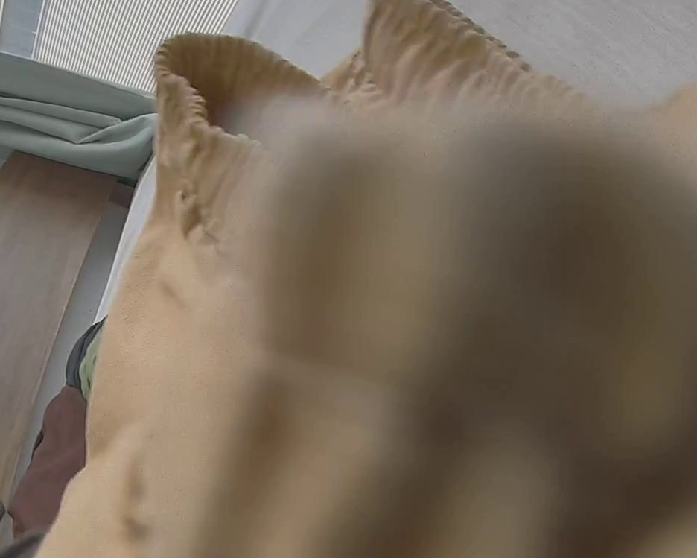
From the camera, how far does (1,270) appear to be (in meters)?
0.751

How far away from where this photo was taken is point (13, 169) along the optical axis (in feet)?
3.012

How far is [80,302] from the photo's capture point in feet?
2.847

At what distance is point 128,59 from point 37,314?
0.803 m

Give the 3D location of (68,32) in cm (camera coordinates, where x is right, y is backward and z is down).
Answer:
(-74.1, -84.0, -76.8)

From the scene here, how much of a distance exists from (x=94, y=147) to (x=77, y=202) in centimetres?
19.2

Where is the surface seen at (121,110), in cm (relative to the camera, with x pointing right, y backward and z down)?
(-64.3, -98.9, -53.5)

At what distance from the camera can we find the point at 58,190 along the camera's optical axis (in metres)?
0.992

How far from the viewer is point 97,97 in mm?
937

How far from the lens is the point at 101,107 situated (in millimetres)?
959

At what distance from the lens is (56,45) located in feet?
2.789

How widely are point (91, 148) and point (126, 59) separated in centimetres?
29.3

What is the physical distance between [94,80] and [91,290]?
0.631 m

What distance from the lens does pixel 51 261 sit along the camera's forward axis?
866mm

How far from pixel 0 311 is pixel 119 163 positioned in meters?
0.597

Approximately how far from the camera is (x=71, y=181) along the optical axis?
104.1cm

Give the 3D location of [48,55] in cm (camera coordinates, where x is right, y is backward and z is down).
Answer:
(-84.0, -86.2, -73.3)

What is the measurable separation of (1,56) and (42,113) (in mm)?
215
